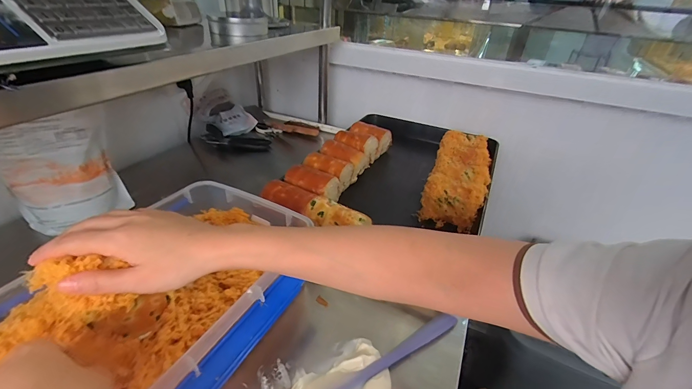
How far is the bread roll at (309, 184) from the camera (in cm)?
63.1
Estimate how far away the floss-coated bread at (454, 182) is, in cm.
71.3
